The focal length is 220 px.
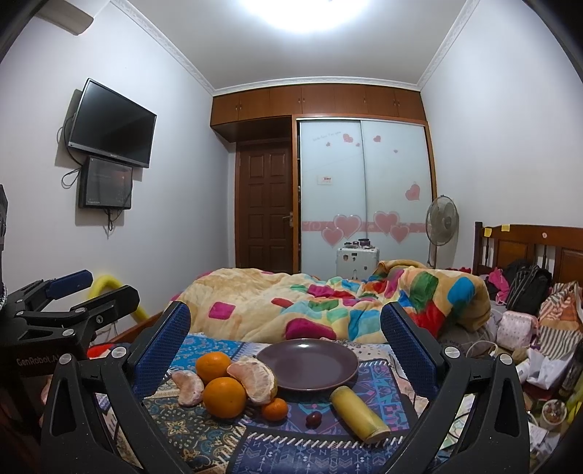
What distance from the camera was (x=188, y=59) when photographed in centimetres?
155.5

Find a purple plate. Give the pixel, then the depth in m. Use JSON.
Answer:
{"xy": [308, 365], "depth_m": 0.388}

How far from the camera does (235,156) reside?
9.832 ft

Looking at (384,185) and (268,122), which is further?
(268,122)

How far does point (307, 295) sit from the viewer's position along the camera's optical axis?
1.041 metres

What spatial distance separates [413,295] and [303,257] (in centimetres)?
158.8

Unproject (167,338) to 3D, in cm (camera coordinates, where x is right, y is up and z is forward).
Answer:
(-5.1, -4.2, 8.2)

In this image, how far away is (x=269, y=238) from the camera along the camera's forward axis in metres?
2.971

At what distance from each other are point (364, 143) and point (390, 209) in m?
0.738

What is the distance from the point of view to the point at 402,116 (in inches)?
77.64

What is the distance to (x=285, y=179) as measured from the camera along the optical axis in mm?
2893

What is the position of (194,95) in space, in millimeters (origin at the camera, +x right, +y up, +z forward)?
(-975, 1584, 1928)

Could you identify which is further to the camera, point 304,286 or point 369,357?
point 304,286

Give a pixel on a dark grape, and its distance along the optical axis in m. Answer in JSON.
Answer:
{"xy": [313, 419], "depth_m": 0.227}

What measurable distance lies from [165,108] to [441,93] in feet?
8.512

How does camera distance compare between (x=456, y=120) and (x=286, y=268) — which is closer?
(x=456, y=120)

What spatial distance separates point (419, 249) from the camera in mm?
2046

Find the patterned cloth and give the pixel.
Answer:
(204, 434)

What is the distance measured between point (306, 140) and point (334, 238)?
1.083 meters

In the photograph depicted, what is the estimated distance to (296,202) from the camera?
2.252 m
